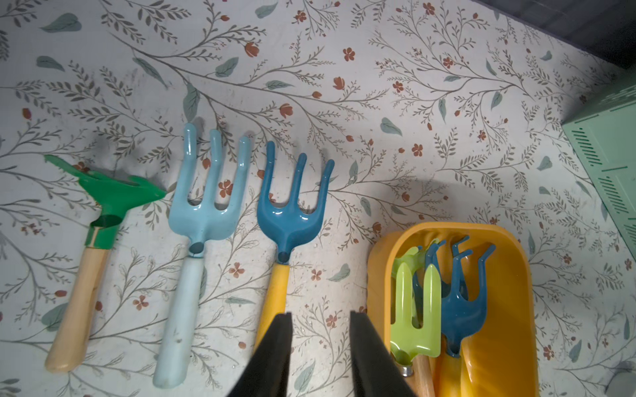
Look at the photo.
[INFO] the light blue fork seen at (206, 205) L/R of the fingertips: left
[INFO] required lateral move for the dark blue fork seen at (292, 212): left
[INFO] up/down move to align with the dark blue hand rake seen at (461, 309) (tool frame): down 13 centimeters
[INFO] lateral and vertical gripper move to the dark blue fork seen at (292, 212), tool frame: left 3 centimeters and down 3 centimeters
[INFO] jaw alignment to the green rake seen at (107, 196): left 19 centimeters and up 0 centimeters
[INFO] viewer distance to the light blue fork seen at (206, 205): 22 centimeters
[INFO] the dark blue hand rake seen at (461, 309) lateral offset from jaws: right 16 centimeters
